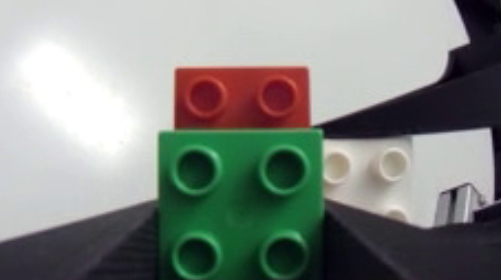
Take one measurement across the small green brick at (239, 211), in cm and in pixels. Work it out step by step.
Real size ≈ 3.2 cm
Edges: (160, 211), (321, 211)
Apparent size = 321 - 160 = 161 px
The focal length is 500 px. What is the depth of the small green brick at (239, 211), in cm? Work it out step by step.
Distance from the camera = focal length * real size / apparent size = 500 * 3.2 / 161 = 9.9 cm
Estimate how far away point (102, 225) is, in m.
0.082
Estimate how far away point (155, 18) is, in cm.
36.8
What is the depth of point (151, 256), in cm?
8.9
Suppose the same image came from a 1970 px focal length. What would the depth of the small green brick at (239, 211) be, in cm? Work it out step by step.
Distance from the camera = focal length * real size / apparent size = 1970 * 3.2 / 161 = 39.2 cm
